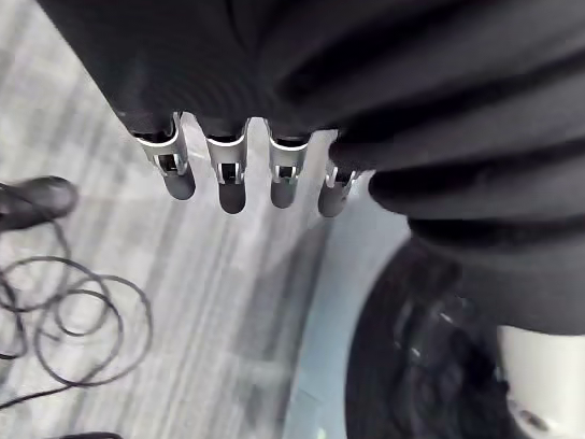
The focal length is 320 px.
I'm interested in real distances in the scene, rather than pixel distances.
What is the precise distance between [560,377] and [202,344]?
0.55 metres

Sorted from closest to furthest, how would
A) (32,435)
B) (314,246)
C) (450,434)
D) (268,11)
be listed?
(268,11), (450,434), (32,435), (314,246)

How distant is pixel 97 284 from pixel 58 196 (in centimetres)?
15.1

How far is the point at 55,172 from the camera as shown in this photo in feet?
1.75

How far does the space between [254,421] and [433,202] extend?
0.66 meters

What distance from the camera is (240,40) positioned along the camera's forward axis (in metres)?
0.07

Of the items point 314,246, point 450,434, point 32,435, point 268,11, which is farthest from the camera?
point 314,246

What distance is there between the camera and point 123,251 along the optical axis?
1.818 ft

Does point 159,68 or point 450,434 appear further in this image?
point 450,434

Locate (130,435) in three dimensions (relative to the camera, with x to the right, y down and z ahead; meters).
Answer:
(-0.267, 0.356, 0.522)

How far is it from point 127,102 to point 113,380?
577mm

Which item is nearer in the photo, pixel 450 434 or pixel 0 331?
pixel 450 434

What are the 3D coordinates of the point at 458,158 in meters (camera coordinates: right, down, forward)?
(0.035, -0.013, 0.068)

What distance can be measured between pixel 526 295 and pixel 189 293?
558 mm

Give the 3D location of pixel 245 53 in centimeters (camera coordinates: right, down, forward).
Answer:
(-0.9, -3.3, 6.8)

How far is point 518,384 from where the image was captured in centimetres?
15.3

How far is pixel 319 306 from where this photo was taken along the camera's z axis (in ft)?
2.17

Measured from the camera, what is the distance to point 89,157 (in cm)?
55.4

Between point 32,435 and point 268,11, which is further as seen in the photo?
point 32,435

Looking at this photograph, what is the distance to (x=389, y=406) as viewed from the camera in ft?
1.33

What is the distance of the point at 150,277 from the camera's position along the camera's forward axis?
1.852 ft

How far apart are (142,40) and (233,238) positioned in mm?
574

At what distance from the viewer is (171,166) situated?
159 millimetres
